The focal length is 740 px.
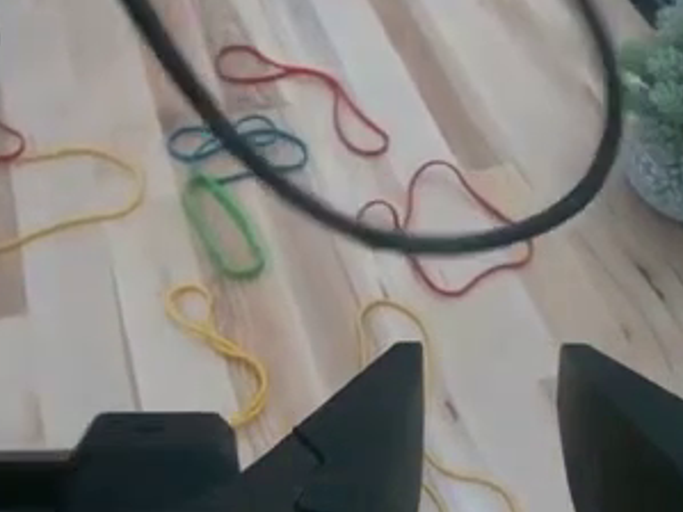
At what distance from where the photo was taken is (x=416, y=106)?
51.1 centimetres

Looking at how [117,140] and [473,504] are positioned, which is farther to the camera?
[117,140]

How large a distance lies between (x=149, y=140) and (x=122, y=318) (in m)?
0.13

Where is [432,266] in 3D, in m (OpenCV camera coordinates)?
(0.055, 0.006, 0.435)

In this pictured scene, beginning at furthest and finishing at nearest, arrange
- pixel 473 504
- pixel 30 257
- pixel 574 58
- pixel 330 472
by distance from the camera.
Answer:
pixel 574 58
pixel 30 257
pixel 473 504
pixel 330 472

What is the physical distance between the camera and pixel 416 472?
0.09 meters

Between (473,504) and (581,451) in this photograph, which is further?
(473,504)

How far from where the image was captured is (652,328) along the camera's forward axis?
420 mm

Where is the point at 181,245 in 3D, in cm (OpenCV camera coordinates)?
(-8.8, -0.6, 43.0)

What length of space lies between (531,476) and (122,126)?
319 mm

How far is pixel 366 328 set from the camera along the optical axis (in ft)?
1.34

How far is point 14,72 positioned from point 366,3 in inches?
9.92

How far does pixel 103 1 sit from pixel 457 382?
0.37 m

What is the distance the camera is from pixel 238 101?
0.50m

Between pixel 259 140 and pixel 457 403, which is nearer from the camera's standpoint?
pixel 457 403

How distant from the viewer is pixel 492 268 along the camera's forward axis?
1.433ft

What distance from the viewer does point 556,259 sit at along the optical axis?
17.47 inches

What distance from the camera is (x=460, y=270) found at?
43.4cm

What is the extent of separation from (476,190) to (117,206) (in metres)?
0.22

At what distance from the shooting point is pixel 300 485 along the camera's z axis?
6.5 cm

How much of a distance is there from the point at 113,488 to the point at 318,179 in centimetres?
30.9

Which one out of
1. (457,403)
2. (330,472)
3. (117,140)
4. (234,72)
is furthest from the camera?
(234,72)

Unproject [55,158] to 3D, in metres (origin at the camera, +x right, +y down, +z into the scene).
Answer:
(-0.167, -0.058, 0.459)
